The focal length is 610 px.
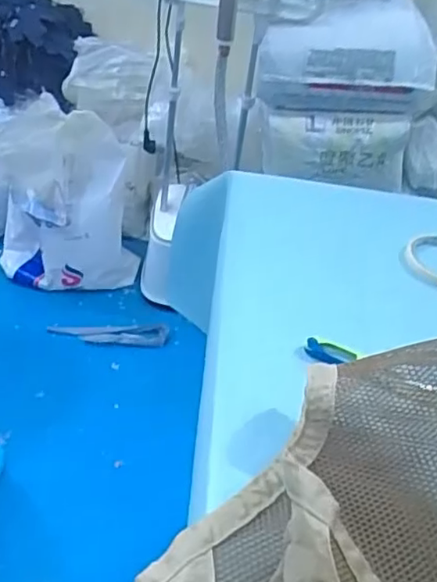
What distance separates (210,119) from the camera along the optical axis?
1672 mm

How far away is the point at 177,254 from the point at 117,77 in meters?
0.530

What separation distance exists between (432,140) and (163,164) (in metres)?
0.759

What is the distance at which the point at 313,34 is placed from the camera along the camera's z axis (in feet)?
4.423

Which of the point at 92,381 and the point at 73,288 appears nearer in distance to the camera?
the point at 92,381

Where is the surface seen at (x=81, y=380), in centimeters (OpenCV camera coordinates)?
(-33.9, 22.0, 150.5)

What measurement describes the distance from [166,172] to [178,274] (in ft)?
1.394

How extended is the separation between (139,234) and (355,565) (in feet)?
5.675

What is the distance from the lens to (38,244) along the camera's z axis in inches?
67.39

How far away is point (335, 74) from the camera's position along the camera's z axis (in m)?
1.344

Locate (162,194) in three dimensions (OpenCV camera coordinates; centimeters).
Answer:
(-16.2, -28.1, 176.4)

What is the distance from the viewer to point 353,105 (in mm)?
1399

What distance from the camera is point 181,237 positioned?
150.2cm

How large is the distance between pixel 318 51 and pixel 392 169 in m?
0.329

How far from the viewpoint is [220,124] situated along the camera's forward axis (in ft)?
5.077

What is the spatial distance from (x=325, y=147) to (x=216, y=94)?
292mm

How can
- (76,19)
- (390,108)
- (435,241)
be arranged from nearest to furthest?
(435,241) → (390,108) → (76,19)

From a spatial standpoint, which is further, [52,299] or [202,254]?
[52,299]

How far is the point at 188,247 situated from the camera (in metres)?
1.494

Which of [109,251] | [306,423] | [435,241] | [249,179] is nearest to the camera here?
[306,423]

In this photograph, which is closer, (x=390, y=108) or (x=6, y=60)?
(x=390, y=108)

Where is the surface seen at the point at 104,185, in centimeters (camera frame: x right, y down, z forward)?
(-29.3, -27.1, 154.5)

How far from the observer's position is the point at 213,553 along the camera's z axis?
0.370 meters
